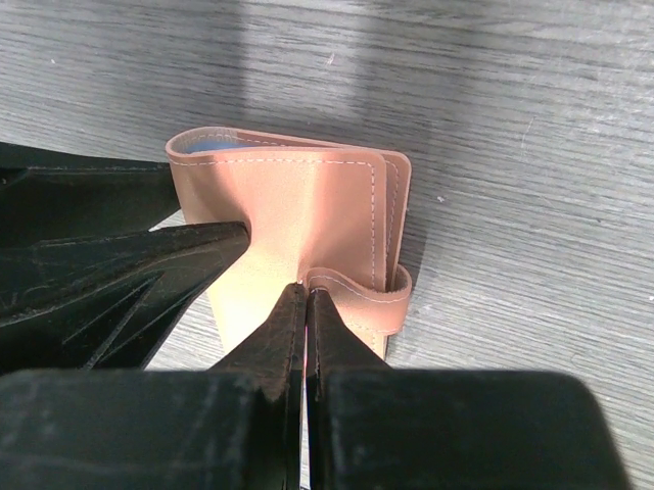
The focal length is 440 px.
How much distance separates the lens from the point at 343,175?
0.410 ft

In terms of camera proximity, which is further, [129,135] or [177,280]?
[129,135]

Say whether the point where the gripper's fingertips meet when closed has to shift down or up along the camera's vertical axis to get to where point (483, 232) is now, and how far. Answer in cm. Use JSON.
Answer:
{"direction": "up", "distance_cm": 2.1}

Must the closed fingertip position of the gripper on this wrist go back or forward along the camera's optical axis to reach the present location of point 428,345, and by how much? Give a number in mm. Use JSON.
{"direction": "forward", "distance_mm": 21}

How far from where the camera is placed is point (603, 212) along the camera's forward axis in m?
0.12

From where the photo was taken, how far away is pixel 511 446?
0.102 ft

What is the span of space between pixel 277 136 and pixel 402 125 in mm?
37

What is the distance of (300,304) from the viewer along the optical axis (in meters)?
0.12

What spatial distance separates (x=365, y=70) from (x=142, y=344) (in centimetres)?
10.2

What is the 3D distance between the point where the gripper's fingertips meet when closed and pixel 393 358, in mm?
55

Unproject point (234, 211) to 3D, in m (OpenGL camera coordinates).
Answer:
(-0.030, 0.011, -0.140)

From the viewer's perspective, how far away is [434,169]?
127mm

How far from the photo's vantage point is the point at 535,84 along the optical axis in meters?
0.11

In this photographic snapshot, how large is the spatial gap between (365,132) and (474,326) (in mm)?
79

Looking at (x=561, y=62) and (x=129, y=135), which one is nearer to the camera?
(x=561, y=62)

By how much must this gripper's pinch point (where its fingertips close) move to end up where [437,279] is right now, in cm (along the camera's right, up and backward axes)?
(4.4, 0.6, -0.1)

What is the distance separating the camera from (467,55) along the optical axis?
107mm

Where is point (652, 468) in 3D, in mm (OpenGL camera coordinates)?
(125, -86, -171)

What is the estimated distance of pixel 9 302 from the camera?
8.1cm

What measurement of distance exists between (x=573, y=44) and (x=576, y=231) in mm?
50

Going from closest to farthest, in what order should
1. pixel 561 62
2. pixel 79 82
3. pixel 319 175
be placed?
pixel 561 62 → pixel 319 175 → pixel 79 82

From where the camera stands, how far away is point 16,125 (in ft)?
0.56

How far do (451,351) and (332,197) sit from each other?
0.08 meters

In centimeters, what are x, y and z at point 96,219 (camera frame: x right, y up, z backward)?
(-7.0, 0.8, -13.2)

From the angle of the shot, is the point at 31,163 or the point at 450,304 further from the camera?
the point at 450,304

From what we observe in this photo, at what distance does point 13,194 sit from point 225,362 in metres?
0.07

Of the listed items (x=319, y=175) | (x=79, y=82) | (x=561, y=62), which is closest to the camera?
(x=561, y=62)
